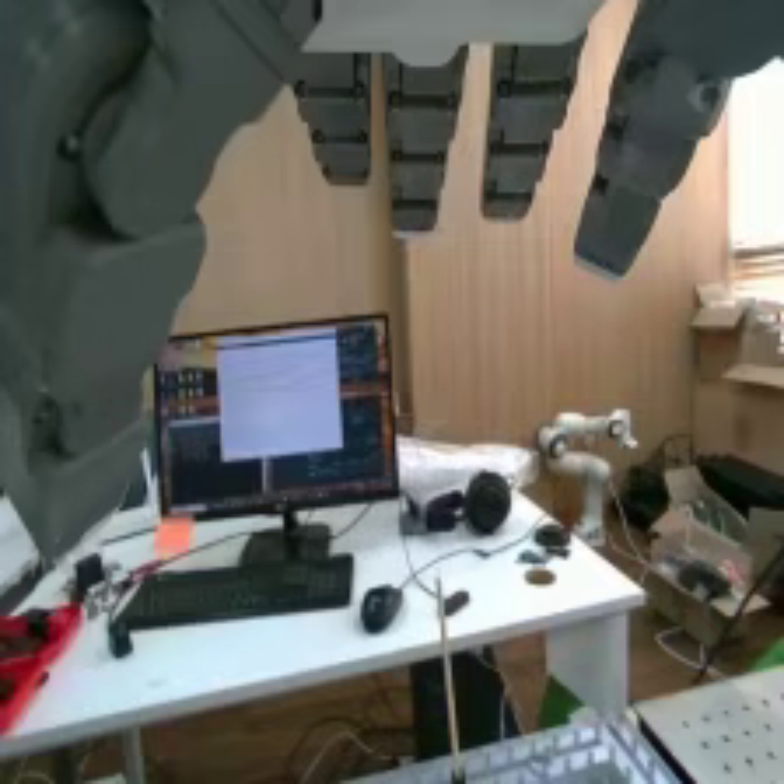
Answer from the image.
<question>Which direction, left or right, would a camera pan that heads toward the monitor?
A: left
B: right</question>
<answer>A</answer>
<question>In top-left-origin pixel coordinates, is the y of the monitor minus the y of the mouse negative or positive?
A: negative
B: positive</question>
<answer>A</answer>
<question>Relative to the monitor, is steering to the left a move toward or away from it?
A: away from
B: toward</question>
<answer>B</answer>
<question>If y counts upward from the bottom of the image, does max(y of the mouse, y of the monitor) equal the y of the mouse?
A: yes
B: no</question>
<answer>B</answer>
